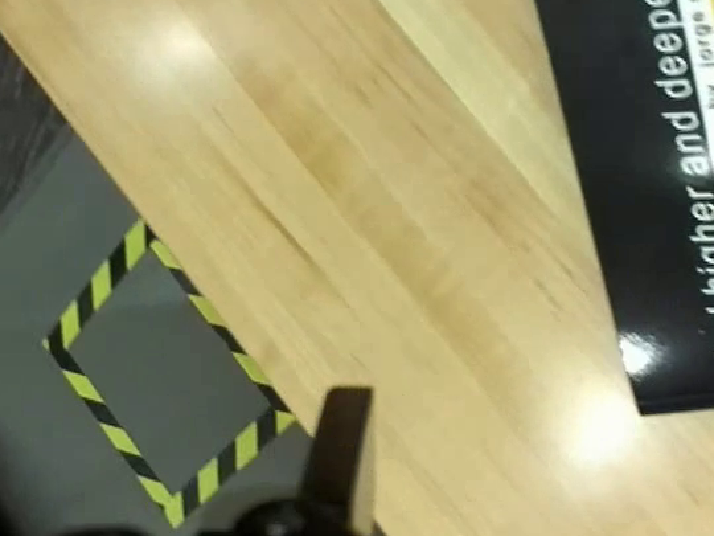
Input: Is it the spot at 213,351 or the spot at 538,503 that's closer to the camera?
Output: The spot at 538,503.
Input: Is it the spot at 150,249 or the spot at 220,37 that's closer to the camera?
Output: The spot at 220,37.
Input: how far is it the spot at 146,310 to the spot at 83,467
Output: 0.45 m.
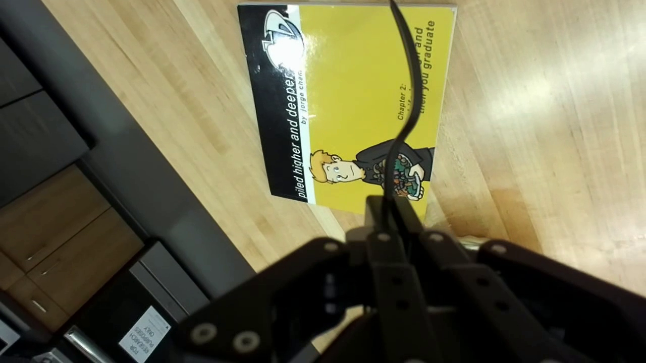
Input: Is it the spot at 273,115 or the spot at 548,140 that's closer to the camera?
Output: The spot at 548,140.
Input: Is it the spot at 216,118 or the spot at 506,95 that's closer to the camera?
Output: The spot at 506,95.
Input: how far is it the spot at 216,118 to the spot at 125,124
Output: 1.85 m.
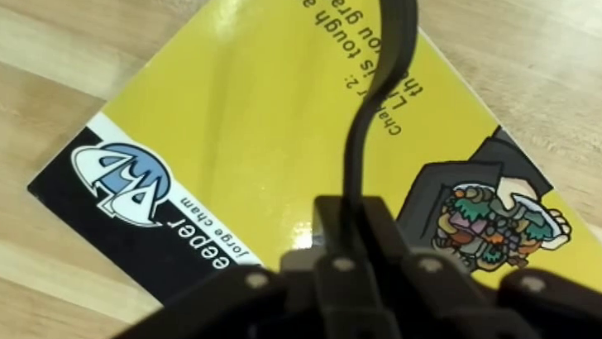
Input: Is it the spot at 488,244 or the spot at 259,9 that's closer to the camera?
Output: The spot at 259,9.
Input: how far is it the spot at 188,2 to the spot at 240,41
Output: 0.03 m.
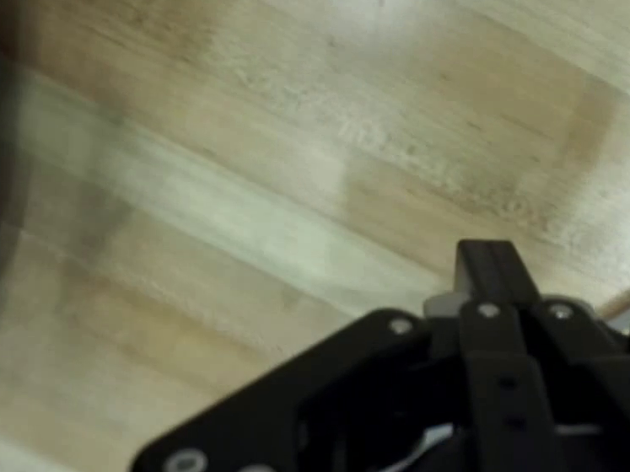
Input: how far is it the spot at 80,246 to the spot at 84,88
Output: 0.05 m.
